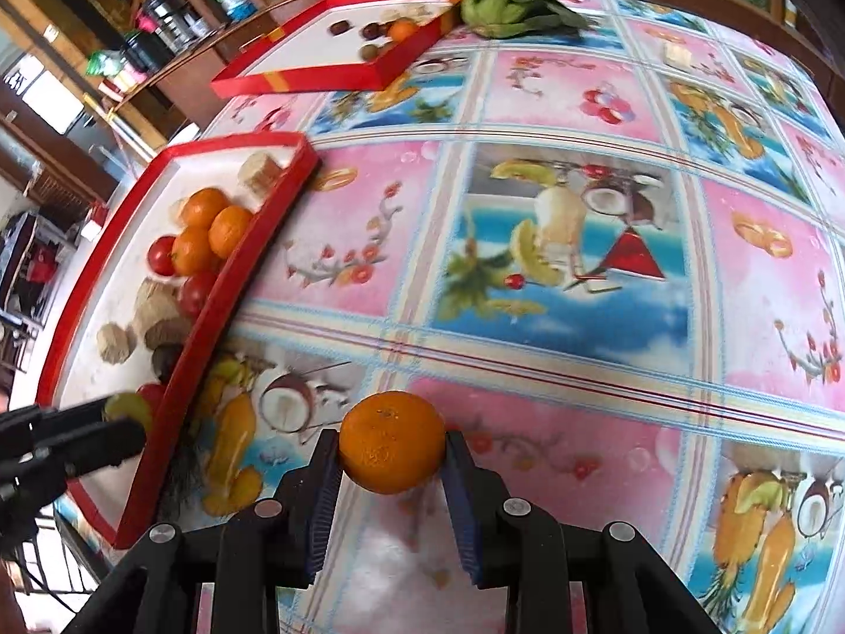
From the camera's view, would pushing the red tomato @ (159, 254) on its right side make it slide toward the orange @ (394, 434)? Answer: no
If image x increased to the left instead, would the x of the red tomato @ (159, 254) minus the x of the orange @ (394, 434) be positive or negative? Answer: positive
Which wording, farther from or closer to, turns 'the orange @ (394, 434) is ___ the lens than the red tomato @ (159, 254)' into a correct statement? Answer: closer to
Imagine walking toward the camera from a point far beyond both objects along its line of sight. Which would you reach second, the red tomato @ (159, 254) or the orange @ (394, 434)? Answer: the orange
